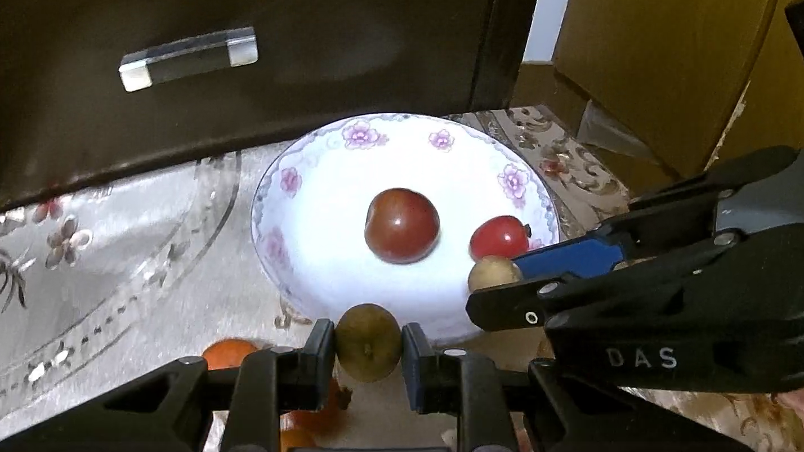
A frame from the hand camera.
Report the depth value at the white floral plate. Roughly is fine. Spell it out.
two hundred seventy-three millimetres
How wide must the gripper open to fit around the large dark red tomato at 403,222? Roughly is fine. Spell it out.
forty-one millimetres
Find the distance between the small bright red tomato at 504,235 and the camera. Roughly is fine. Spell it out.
two hundred twenty-six millimetres
